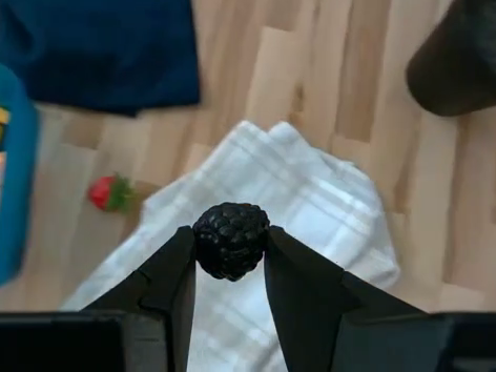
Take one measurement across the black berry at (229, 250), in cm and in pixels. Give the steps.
Physical span ≈ 2.3 cm
Edges: (228, 279), (232, 203)
Span in pixels = √((232 − 228)² + (279 − 203)²) = 76 px
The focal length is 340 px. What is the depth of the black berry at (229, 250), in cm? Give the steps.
Depth = focal length × physical span ÷ span in pixels = 340 × 2.3 ÷ 76 = 10.3 cm
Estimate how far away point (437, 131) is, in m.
0.354
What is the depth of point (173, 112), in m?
0.342
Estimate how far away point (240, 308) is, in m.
0.296
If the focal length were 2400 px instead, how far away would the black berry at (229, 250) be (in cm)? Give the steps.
Depth = focal length × physical span ÷ span in pixels = 2400 × 2.3 ÷ 76 = 72.6 cm
